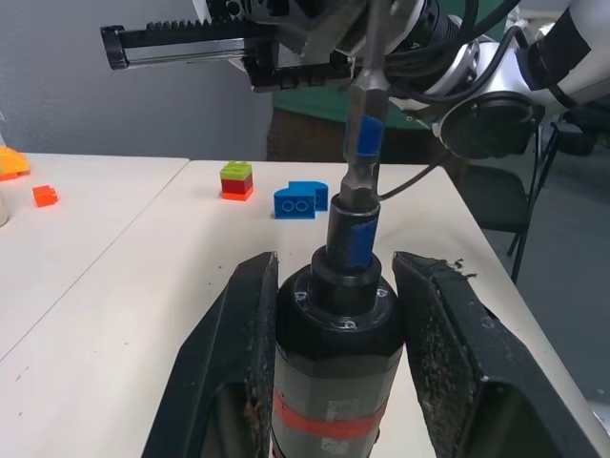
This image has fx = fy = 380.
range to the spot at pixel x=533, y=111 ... 27.0 cm
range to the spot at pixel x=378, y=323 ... 7.9 cm
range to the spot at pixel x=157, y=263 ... 36.5 cm
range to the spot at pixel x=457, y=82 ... 25.8 cm
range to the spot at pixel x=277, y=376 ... 8.9 cm
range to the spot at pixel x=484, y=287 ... 32.4 cm
